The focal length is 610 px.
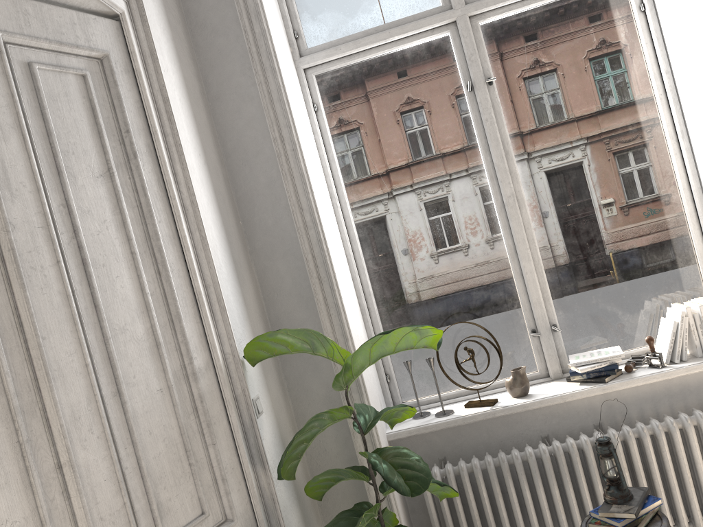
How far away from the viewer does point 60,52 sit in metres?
1.88

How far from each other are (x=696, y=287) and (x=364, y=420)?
187cm

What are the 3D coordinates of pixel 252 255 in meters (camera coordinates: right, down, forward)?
(-0.46, -0.06, 2.80)

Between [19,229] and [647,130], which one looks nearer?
[19,229]

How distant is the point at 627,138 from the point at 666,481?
1639mm

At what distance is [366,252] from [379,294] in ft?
0.78

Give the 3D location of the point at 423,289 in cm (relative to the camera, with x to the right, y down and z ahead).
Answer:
(38, 11, 321)

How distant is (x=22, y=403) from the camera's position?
1.55 m

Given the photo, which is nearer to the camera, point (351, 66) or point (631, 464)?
point (631, 464)

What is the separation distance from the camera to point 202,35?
2780 mm

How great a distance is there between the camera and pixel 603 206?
3.08 metres

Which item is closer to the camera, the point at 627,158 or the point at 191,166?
the point at 191,166

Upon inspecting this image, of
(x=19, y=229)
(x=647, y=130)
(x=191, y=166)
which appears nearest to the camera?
(x=19, y=229)

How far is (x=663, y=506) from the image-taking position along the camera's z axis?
2.71 meters

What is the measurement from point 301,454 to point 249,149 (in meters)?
1.38

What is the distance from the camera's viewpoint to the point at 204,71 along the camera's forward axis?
2.79 meters

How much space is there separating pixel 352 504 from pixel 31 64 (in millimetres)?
2178

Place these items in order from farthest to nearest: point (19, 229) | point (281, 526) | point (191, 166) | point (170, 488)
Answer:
point (191, 166) > point (281, 526) > point (170, 488) > point (19, 229)

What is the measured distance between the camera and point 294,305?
9.15ft

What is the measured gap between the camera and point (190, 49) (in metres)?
2.74

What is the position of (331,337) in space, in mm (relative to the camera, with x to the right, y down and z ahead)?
(-91, 309, 2743)

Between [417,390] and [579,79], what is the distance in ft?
5.89

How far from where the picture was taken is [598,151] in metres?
3.07
